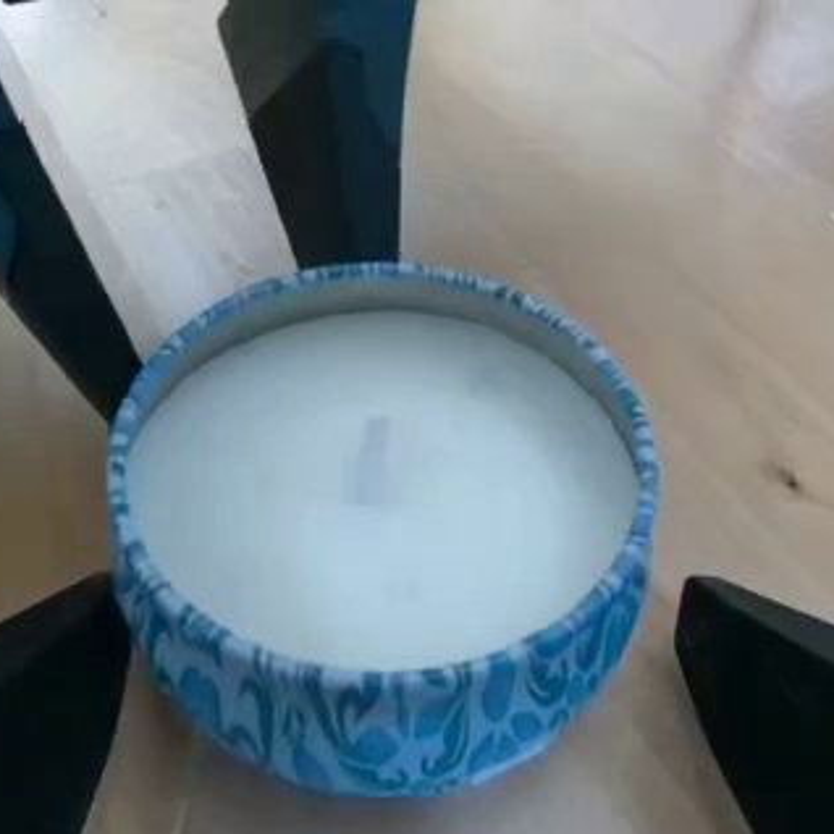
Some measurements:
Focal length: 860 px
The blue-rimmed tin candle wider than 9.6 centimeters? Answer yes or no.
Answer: No.
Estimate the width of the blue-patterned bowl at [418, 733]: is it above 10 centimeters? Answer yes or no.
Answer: No.
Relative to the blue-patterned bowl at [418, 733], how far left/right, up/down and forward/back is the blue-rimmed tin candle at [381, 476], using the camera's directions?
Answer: 0.2 centimeters to the left, 2.3 centimeters up, 1.9 centimeters forward.
